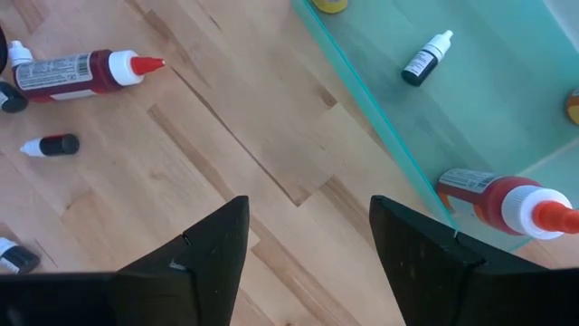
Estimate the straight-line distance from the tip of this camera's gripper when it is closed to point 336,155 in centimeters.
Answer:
15.3

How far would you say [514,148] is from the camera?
0.24 meters

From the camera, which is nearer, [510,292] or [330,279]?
[510,292]

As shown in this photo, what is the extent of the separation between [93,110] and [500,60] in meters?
0.36

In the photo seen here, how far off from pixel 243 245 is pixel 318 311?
0.20 meters

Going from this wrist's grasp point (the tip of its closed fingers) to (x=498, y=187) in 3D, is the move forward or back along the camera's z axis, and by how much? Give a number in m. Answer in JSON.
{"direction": "forward", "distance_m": 0.061}

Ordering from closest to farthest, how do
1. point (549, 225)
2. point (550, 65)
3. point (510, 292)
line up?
point (510, 292)
point (549, 225)
point (550, 65)

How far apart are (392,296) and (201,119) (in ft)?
0.76

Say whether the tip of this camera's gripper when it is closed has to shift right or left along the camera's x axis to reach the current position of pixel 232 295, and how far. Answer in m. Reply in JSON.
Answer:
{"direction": "left", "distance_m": 0.027}

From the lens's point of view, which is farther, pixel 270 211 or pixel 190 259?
pixel 270 211

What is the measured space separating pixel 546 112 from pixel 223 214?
11.25 inches

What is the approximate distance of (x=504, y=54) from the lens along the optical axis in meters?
0.24

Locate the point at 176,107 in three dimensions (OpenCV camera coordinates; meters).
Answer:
(-0.101, -0.050, 0.265)

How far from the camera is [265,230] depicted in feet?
0.86

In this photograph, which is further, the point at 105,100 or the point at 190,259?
the point at 105,100

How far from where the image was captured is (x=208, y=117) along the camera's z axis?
10.37 inches

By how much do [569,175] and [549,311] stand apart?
10.90 inches

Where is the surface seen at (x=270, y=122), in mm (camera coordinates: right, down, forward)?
(-16, -35, 260)

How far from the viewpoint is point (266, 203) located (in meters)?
0.26

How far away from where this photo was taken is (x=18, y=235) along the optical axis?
0.28 meters

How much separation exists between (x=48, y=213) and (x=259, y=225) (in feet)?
0.67

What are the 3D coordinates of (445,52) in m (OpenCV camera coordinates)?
(0.126, -0.089, 0.234)

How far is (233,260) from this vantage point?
0.278 ft

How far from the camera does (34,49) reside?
273 mm

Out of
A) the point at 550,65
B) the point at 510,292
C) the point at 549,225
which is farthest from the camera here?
the point at 550,65

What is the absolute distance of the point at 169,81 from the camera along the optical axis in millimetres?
265

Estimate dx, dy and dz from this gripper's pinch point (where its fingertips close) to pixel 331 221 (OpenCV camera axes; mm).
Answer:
(27, 33, 150)
